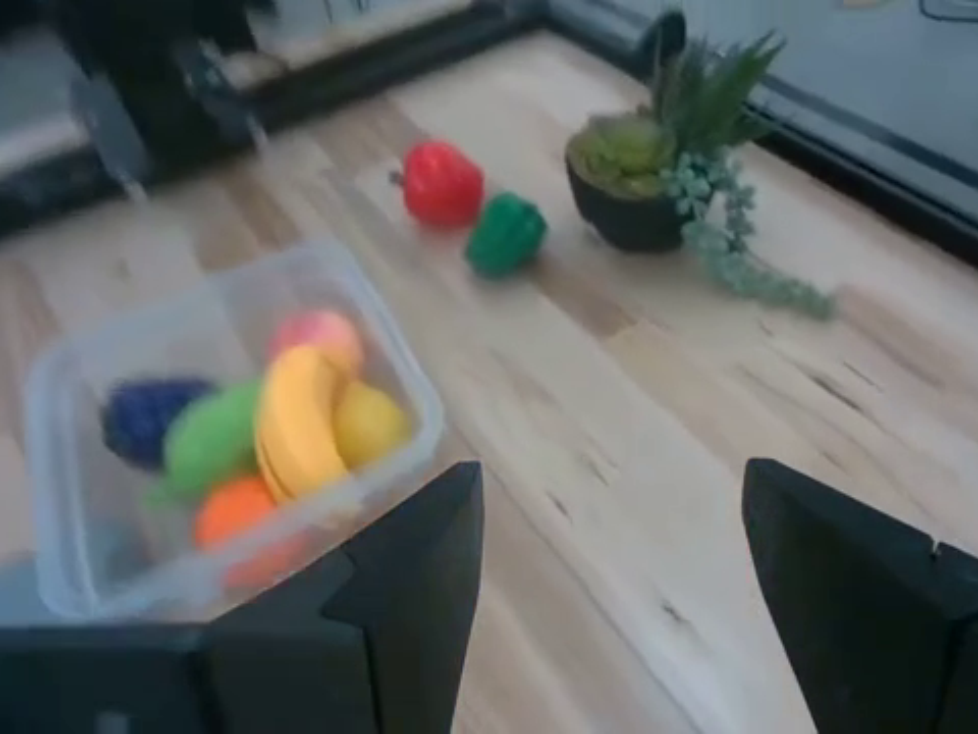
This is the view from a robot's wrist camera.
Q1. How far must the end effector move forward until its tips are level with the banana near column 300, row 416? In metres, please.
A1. roughly 0.184 m

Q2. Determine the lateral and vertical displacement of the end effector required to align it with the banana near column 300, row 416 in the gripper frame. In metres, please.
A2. left: 0.128 m / down: 0.072 m

